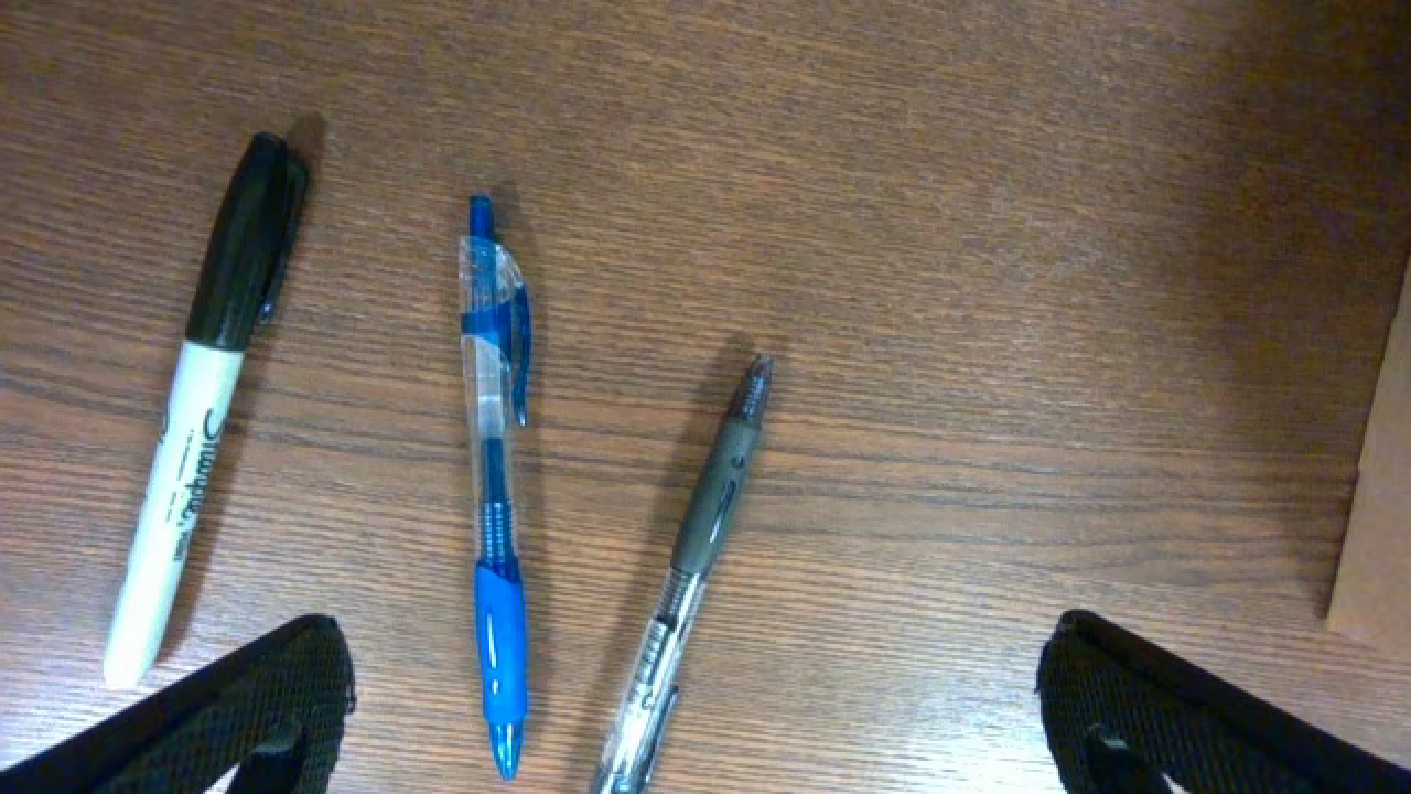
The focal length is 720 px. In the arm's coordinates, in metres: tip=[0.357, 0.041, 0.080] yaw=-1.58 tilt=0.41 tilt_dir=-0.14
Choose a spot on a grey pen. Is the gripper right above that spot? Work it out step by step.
Grey pen: at (649, 698)
Spot straight below the gripper: (684, 518)
Offset right in the image: about -0.009 m
Offset up in the image: about -0.045 m
Image right, in the arm's axes = (cos(yaw), sin(yaw)) = (cos(-1.58), sin(-1.58)) = (-0.009, -1.000)
Image up, in the arm's axes = (-sin(yaw), cos(yaw)) = (1.000, -0.009)
Move = offset right * image right + offset up * image up = -0.009 * (-0.009, -1.000) + (-0.045) * (1.000, -0.009) = (-0.045, 0.009) m
Target = tip + move = (0.357, 0.041) + (-0.045, 0.009) = (0.312, 0.050) m
Length of the move = sqrt((-0.045)^2 + 0.009^2) = 0.046 m
Lined up (within 0.02 m)? 0.046 >= 0.02, so no
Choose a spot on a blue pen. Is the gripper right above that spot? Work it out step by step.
Blue pen: at (497, 338)
Spot straight below the gripper: (684, 518)
Offset right in the image: about -0.045 m
Offset up in the image: about 0.044 m
Image right, in the arm's axes = (cos(yaw), sin(yaw)) = (cos(-1.58), sin(-1.58)) = (-0.009, -1.000)
Image up, in the arm's axes = (-sin(yaw), cos(yaw)) = (1.000, -0.009)
Move = offset right * image right + offset up * image up = -0.045 * (-0.009, -1.000) + 0.044 * (1.000, -0.009) = (0.044, 0.045) m
Target = tip + move = (0.357, 0.041) + (0.044, 0.045) = (0.401, 0.086) m
Length of the move = sqrt(0.044^2 + 0.045^2) = 0.063 m
Lined up (within 0.02 m)? 0.063 >= 0.02, so no
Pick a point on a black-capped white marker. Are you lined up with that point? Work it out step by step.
Black-capped white marker: at (256, 221)
Spot straight below the gripper: (684, 518)
Offset right in the image: about -0.099 m
Offset up in the image: about 0.069 m
Image right, in the arm's axes = (cos(yaw), sin(yaw)) = (cos(-1.58), sin(-1.58)) = (-0.009, -1.000)
Image up, in the arm's axes = (-sin(yaw), cos(yaw)) = (1.000, -0.009)
Move = offset right * image right + offset up * image up = -0.099 * (-0.009, -1.000) + 0.069 * (1.000, -0.009) = (0.070, 0.098) m
Target = tip + move = (0.357, 0.041) + (0.070, 0.098) = (0.427, 0.139) m
Length of the move = sqrt(0.070^2 + 0.098^2) = 0.120 m
Lined up (within 0.02 m)? 0.120 >= 0.02, so no
